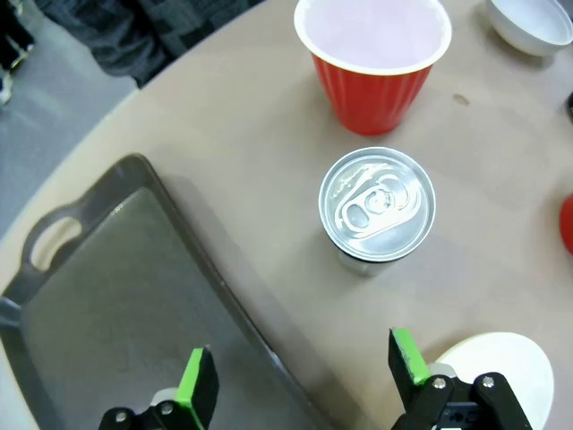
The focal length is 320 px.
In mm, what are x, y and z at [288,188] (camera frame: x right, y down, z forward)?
(2, -25, 258)

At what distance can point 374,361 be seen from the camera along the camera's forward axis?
218 mm

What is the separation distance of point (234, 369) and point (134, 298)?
0.107 metres

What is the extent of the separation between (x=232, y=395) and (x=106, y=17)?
42.1 cm

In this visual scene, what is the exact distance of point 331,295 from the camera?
0.769 feet

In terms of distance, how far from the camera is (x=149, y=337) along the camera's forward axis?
248mm

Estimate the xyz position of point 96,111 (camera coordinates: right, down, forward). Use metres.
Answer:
(-0.948, -0.541, 1.369)

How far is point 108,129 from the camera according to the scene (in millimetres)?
306

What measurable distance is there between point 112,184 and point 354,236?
0.784 ft

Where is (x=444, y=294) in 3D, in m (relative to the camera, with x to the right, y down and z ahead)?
(0.119, 0.056, 0.221)

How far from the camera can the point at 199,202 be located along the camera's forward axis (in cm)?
26.8

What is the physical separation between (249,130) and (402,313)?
19.6cm

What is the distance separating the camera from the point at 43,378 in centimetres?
25.7

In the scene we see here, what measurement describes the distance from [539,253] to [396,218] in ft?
0.620

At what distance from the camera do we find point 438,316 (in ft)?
0.714

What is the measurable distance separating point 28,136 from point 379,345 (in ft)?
6.804

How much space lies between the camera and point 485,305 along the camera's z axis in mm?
213

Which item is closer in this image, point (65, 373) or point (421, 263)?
point (421, 263)

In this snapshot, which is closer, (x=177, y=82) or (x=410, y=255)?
(x=410, y=255)

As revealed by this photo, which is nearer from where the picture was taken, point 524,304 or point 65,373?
point 524,304

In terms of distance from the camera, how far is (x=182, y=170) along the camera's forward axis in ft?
0.911
